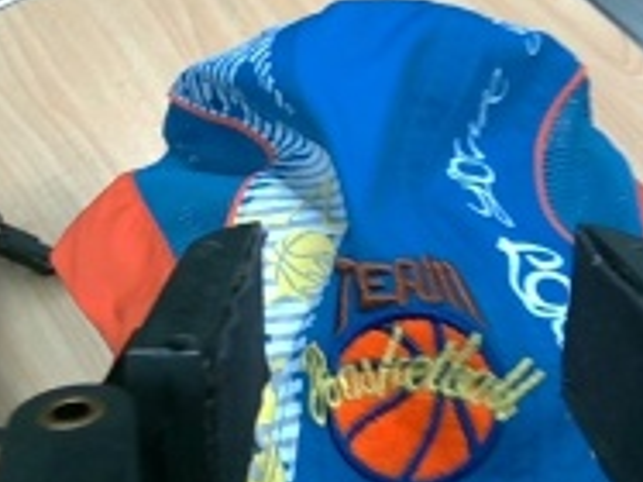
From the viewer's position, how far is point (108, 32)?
0.512 m

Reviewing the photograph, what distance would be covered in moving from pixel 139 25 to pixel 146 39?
0.044 feet

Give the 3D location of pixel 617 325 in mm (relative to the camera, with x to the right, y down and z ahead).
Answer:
(34, 10, 85)

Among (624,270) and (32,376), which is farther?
(32,376)

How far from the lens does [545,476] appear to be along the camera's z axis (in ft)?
0.449

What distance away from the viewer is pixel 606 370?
0.287ft

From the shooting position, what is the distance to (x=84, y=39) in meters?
0.510

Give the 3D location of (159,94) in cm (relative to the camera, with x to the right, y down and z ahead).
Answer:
(-10.4, -9.5, 48.8)

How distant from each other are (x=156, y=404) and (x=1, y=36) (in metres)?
0.505

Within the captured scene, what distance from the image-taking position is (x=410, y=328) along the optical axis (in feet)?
0.414

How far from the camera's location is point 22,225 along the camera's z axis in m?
0.447

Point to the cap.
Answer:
[400,146]

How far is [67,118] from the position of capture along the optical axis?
0.481 metres

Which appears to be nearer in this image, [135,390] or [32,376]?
[135,390]

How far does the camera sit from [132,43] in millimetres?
508

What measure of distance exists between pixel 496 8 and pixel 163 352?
50.1 centimetres

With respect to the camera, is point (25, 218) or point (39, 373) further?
point (25, 218)
